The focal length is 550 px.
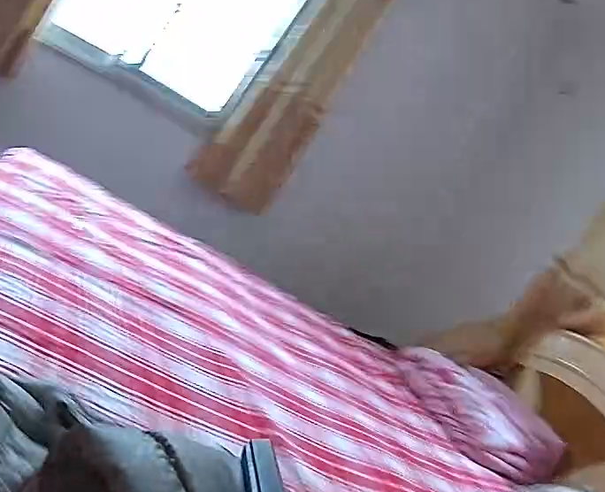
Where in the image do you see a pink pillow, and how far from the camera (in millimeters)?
(482, 415), 1560 millimeters

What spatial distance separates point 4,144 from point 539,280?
234.8 centimetres

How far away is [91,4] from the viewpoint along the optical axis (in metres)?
2.180

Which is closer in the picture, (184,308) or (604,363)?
(184,308)

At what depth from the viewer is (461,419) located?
157.3cm

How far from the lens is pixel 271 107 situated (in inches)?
95.92

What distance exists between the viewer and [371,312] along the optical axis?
116.85 inches

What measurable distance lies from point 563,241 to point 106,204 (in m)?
1.912

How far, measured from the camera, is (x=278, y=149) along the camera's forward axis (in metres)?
2.493

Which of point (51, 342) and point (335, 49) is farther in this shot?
point (335, 49)

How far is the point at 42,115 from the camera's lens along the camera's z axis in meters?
2.170

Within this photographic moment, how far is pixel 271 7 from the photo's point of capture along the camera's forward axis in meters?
2.454

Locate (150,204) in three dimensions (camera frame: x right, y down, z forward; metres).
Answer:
(-0.702, -0.200, 2.472)

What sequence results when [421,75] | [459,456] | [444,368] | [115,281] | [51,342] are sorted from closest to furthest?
[51,342]
[115,281]
[459,456]
[444,368]
[421,75]

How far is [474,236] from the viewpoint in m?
2.706

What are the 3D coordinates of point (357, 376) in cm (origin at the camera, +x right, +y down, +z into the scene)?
(15.9, 35.6, 147.6)

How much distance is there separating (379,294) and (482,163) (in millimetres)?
925

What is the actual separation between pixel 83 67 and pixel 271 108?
86.3cm

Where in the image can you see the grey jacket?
(57, 442)
